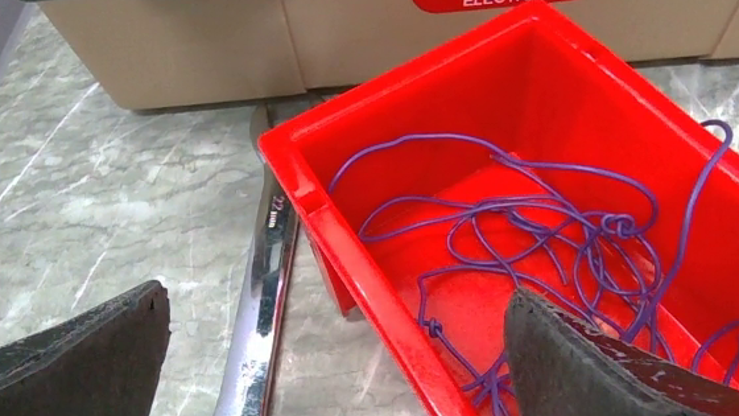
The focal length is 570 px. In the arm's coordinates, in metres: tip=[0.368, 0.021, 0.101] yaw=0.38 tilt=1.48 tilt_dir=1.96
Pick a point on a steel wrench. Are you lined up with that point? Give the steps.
Steel wrench: at (250, 345)
Spot straight below the gripper: (369, 399)
Error right in the picture ≈ -0.048 m
Error up in the picture ≈ 0.022 m
Picture right, in the arm's axes = (cos(yaw), sin(yaw)) = (cos(0.38), sin(0.38)) = (0.929, 0.371)
Picture up, in the arm's axes = (-sin(yaw), cos(yaw)) = (-0.371, 0.929)
Move = error right × picture right + error up × picture up = -0.048 × (0.929, 0.371) + 0.022 × (-0.371, 0.929) = (-0.053, 0.003) m
Target = tip + move = (0.368, 0.021) + (-0.053, 0.003) = (0.315, 0.024) m
Distance to move = √((-0.053)² + 0.003²) = 0.053 m
Lined up (within 0.02 m)? 0.053 ≥ 0.02, so no
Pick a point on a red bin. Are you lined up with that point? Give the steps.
Red bin: at (368, 266)
Spot straight below the gripper: (369, 399)
Error right in the picture ≈ 0.007 m
Error up in the picture ≈ 0.015 m
Picture right, in the arm's axes = (cos(yaw), sin(yaw)) = (cos(0.38), sin(0.38)) = (0.929, 0.371)
Picture up, in the arm's axes = (-sin(yaw), cos(yaw)) = (-0.371, 0.929)
Move = error right × picture right + error up × picture up = 0.007 × (0.929, 0.371) + 0.015 × (-0.371, 0.929) = (0.001, 0.017) m
Target = tip + move = (0.368, 0.021) + (0.001, 0.017) = (0.369, 0.038) m
Distance to move = √(0.001² + 0.017²) = 0.017 m
Lined up (within 0.02 m)? 0.017 < 0.02, so yes
